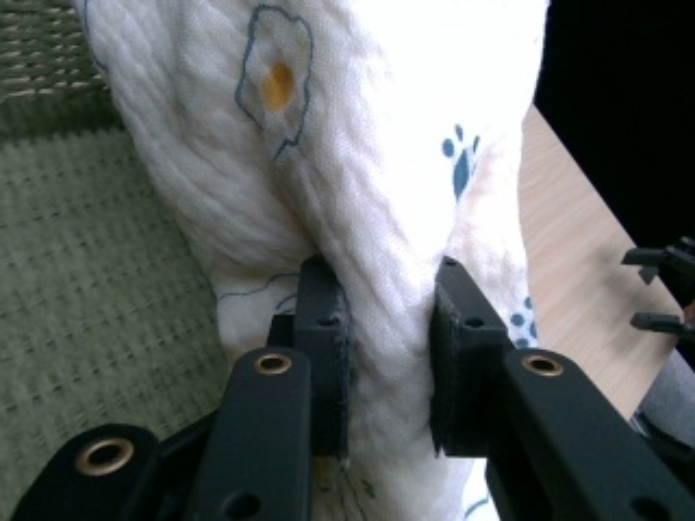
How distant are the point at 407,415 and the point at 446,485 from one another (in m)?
0.018

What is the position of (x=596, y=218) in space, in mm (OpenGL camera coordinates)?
(325, 55, -621)

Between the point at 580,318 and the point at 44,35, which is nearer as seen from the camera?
the point at 44,35

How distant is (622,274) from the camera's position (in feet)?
1.945

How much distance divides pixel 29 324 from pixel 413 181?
0.258m

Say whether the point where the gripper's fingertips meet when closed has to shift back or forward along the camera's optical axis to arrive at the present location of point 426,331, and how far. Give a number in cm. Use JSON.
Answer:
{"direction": "back", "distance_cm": 2.4}

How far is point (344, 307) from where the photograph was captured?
0.086 meters

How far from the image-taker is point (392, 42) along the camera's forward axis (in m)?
0.082

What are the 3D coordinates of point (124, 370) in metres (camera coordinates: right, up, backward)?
(-0.129, -0.064, -0.270)

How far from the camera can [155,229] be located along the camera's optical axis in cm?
31.4

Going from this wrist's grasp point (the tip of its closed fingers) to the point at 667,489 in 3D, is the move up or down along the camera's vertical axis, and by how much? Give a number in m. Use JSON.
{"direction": "down", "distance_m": 0.016}

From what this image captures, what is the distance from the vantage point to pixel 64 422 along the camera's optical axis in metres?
0.245

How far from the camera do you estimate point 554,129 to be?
0.798 metres

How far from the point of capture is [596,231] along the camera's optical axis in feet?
1.991

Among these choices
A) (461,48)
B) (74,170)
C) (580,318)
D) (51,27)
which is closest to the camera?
(461,48)

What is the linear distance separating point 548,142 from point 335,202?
639 mm

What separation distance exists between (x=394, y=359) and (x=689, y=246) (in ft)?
1.909

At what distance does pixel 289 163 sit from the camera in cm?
9.0

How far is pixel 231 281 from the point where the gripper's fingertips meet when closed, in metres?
0.040

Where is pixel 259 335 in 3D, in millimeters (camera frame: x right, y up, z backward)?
(-23, -19, -121)

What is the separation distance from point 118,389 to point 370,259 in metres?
0.235

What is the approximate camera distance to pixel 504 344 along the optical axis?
7.7 centimetres

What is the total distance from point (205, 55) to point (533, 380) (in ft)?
0.271

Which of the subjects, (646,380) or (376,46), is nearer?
(376,46)

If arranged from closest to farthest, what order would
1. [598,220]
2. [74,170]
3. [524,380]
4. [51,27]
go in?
[524,380] → [51,27] → [74,170] → [598,220]

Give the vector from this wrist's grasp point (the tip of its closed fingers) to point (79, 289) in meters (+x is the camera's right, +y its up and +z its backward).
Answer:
(-0.167, -0.010, -0.162)

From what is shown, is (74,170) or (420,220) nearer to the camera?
(420,220)
